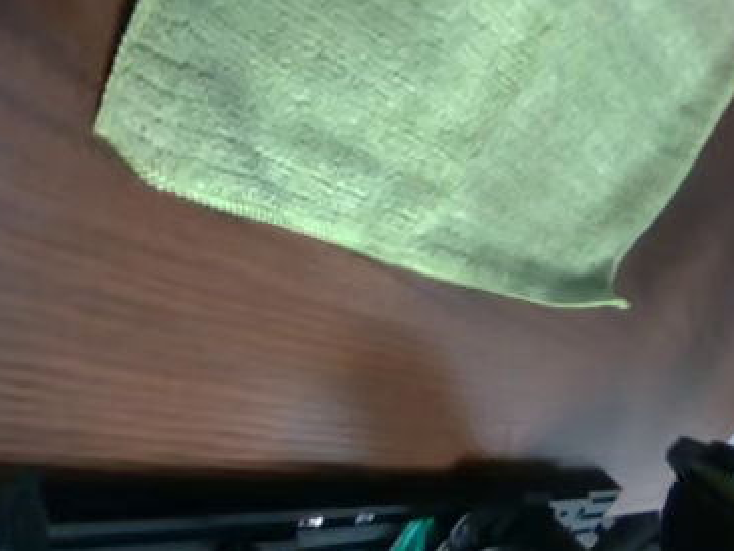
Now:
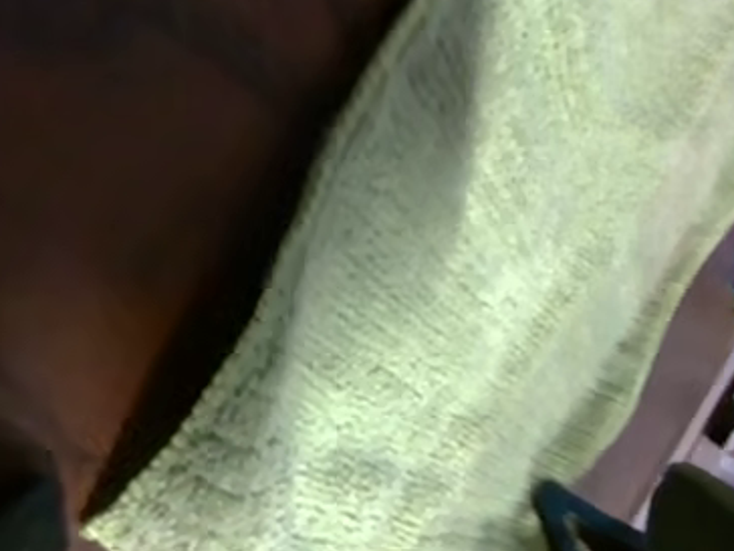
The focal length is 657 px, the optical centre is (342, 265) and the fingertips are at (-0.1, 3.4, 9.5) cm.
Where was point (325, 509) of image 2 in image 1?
[297, 170]
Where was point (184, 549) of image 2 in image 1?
[146, 132]
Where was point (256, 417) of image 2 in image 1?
[175, 40]
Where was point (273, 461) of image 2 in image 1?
[197, 79]
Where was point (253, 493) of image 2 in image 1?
[183, 96]
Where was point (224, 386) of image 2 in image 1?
[145, 12]
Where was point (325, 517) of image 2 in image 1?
[298, 177]
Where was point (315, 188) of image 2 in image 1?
out of view
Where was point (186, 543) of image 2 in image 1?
[145, 127]
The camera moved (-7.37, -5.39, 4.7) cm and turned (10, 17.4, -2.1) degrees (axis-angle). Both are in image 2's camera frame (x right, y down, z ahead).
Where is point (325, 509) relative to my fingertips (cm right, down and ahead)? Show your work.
Match in image 1: (297, 170)
Lens distortion: small
Corrected for the turn = (297, 170) rotated by (-10, -17.4, 2.1) degrees = (88, 278)
Disparity in x = 88 - 325 = -237 px
Pixels from centre = 88 - 342 = -254 px
Depth = (focal length · move right - pixels from centre · move ahead) / disparity = (657 · (-7.37) - (-254) · 4.7) / (-237) = (-4842.09 - (-1193.8)) / (-237) = -3648.29 / (-237) = 15.4 cm
Right of the camera = (x - centre x) · depth / focal length = (325 - 342) · 15.4 / 657 = -0.4 cm
Down from the camera = (y - centre y) · depth / focal length = (509 - 265) · 15.4 / 657 = 5.7 cm
From the fingertips = (right, down, depth) - fingertips = (-0.4, 5.7, 15.4) - (-0.1, 3.4, 9.5) = (-0.3, 2.3, 5.9) cm
Between the fingers? no
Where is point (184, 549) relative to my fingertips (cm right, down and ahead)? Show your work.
Match in image 1: (146, 132)
Lens distortion: small
Corrected for the turn = (146, 132) rotated by (-10, -17.4, 2.1) degrees = (-90, 226)
Disparity in y = 226 - 549 = -323 px
Pixels from centre = 226 - 265 = -39 px
Depth = (focal length · move down - pixels from centre · move ahead) / disparity = (657 · (-5.39) - (-39) · 4.7) / (-323) = (-3541.23 - (-183.3)) / (-323) = -3357.93 / (-323) = 10.4 cm
Right of the camera = (x - centre x) · depth / focal length = (184 - 342) · 10.4 / 657 = -2.5 cm
Down from the camera = (y - centre y) · depth / focal length = (549 - 265) · 10.4 / 657 = 4.5 cm
From the fingertips = (right, down, depth) - fingertips = (-2.5, 4.5, 10.4) - (-0.1, 3.4, 9.5) = (-2.4, 1.1, 0.9) cm
Between the fingers? maybe
